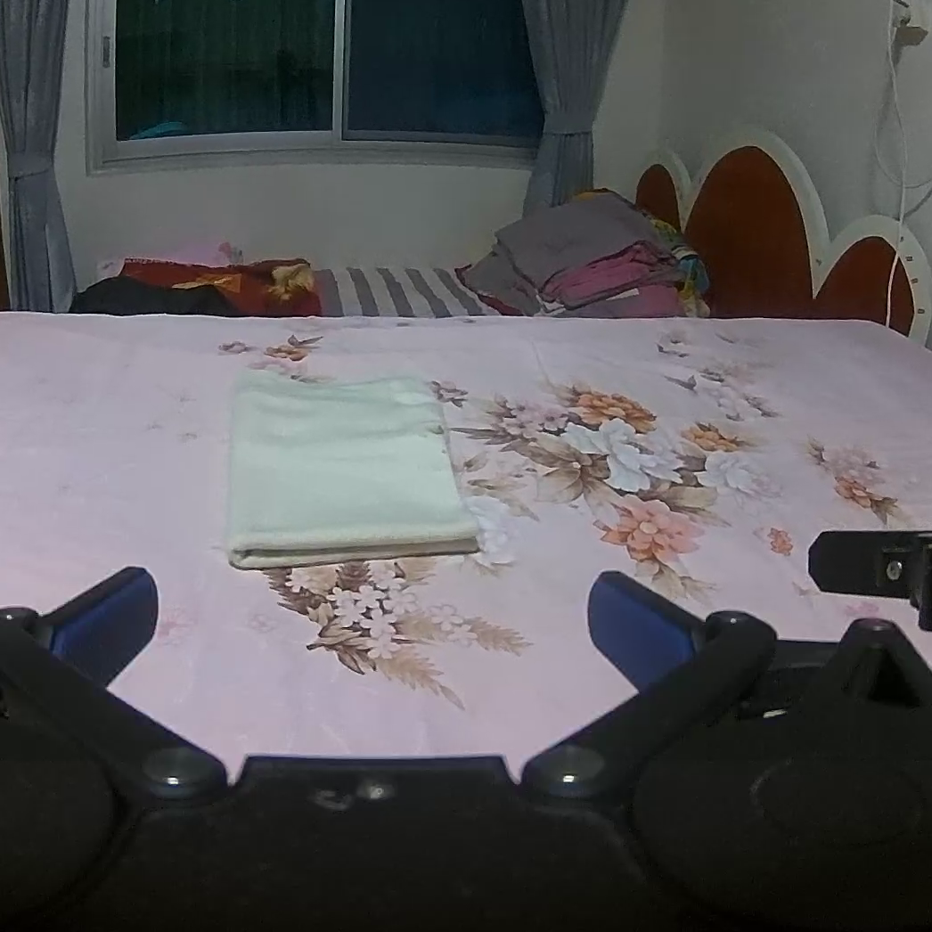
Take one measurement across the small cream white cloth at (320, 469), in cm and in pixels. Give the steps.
Physical size ≈ 17.8 cm
Opposite edges: (229, 469), (452, 469)
Size in the image = 452 − 229 = 223 px
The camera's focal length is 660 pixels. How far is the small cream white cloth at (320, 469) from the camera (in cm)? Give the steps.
Distance from the camera = focal length × physical size / size in the image = 660 × 17.8 / 223 = 52.7 cm
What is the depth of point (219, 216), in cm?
224.2
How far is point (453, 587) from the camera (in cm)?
43.7
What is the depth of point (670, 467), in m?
0.604
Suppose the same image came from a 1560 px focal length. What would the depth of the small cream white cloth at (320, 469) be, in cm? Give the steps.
Distance from the camera = focal length × physical size / size in the image = 1560 × 17.8 / 223 = 124.5 cm
